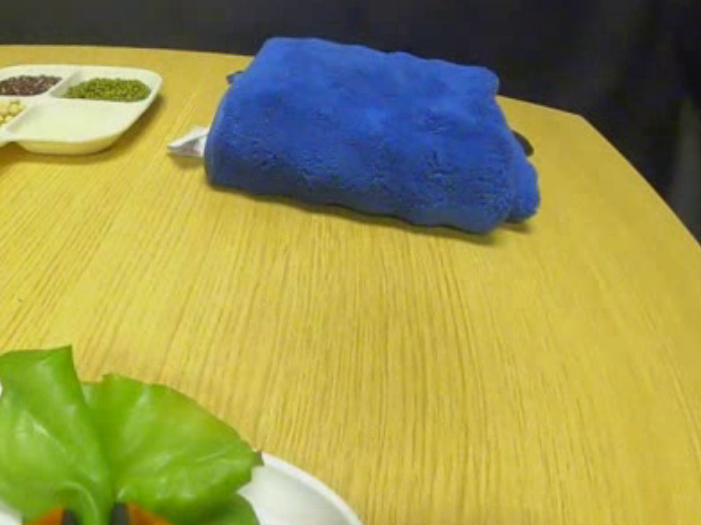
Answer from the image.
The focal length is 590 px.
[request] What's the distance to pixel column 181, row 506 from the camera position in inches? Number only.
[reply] 5.4
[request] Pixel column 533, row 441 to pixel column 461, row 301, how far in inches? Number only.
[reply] 3.5
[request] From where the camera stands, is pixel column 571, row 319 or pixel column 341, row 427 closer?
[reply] pixel column 341, row 427
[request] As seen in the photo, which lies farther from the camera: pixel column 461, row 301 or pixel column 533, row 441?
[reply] pixel column 461, row 301
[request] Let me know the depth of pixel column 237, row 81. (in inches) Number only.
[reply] 12.9
